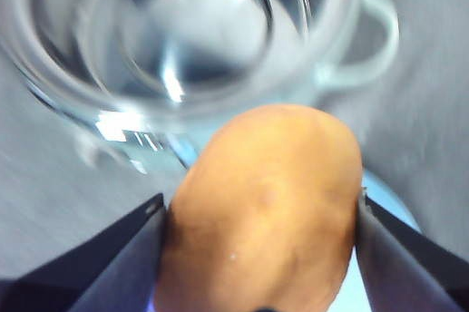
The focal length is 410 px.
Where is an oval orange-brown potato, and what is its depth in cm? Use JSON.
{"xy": [261, 227], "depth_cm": 10.5}
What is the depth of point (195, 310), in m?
0.10
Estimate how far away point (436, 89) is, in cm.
37.7
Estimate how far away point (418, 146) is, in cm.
36.3
